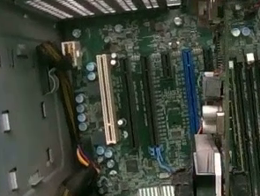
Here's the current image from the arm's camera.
Q1. i need the depth for point (249, 123)
Report lengths in metres.
A1. 0.330 metres, roughly.

Q2. i need the depth for the motherboard at pixel (163, 127)
Report lengths in metres.
A2. 0.345 metres, roughly.

Q3. i need the depth for point (169, 105)
Report lengths in metres.
A3. 0.342 metres, roughly.

Q4. i need the depth for point (111, 181)
Report lengths in metres.
A4. 0.356 metres, roughly.

